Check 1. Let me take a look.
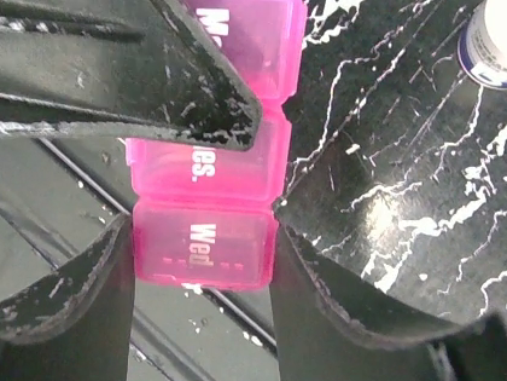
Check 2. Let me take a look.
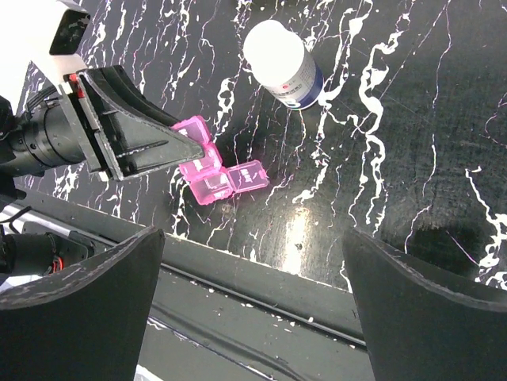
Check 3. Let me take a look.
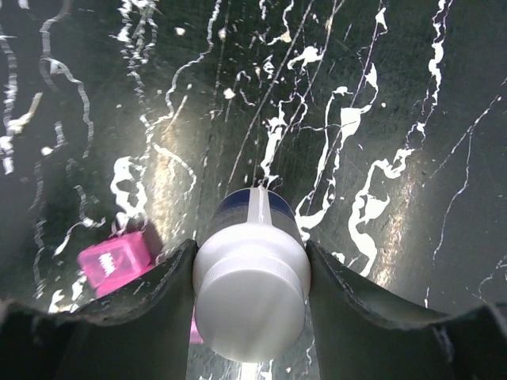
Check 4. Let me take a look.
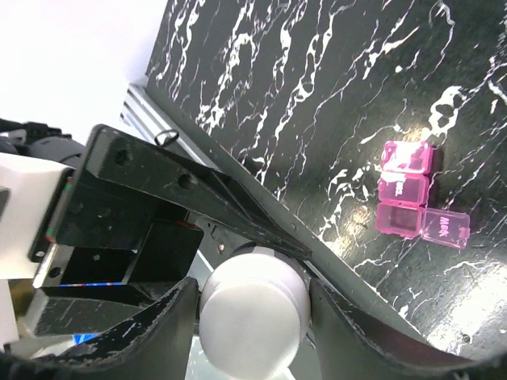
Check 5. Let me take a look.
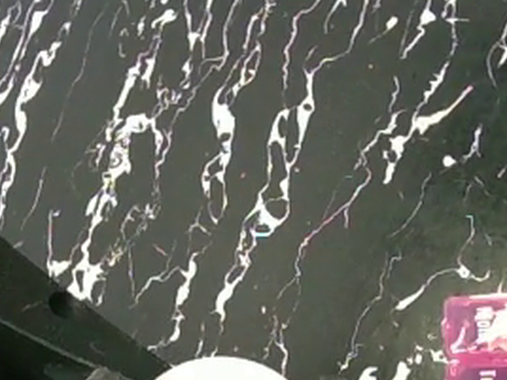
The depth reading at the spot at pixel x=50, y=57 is 24 inches.
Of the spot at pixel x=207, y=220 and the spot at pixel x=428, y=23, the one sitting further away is the spot at pixel x=207, y=220.
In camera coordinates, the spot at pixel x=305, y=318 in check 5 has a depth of 16 inches.
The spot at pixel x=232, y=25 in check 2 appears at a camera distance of 15 inches.
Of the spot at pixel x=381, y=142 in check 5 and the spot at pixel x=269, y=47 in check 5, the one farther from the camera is the spot at pixel x=269, y=47 in check 5.
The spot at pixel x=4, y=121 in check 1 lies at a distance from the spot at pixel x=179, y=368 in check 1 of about 10 inches.
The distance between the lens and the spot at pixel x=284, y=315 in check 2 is 12 inches.
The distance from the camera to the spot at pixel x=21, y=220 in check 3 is 9 inches.
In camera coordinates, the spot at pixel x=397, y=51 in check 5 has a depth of 16 inches.
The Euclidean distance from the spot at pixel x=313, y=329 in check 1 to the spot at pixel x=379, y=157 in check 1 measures 9 inches.
